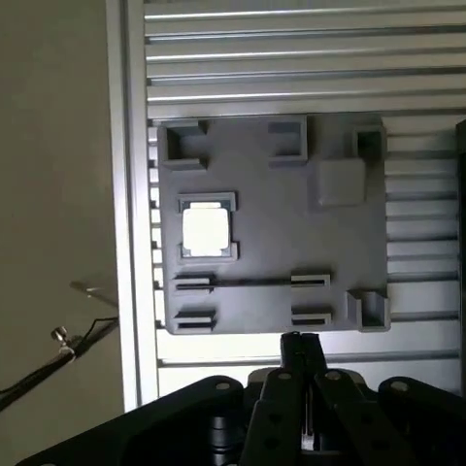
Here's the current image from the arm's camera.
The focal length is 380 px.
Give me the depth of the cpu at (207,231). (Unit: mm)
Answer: Approximately 352 millimeters.
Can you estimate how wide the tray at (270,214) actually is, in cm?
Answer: Approximately 21.5 centimeters.
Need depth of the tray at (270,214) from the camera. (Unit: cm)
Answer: Approximately 36.5 centimeters.
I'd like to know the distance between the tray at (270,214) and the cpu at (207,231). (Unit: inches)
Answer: Approximately 2.4 inches.
